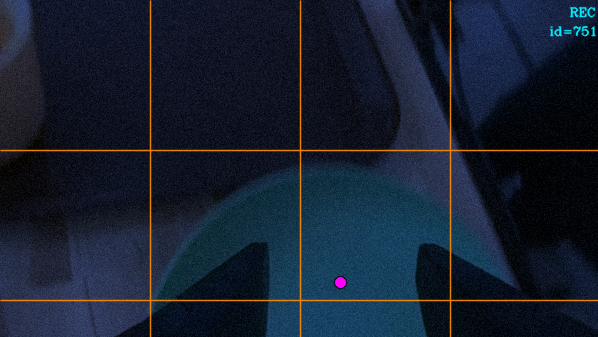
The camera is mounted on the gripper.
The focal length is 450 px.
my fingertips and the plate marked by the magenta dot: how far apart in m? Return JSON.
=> {"answer_m": 0.202}
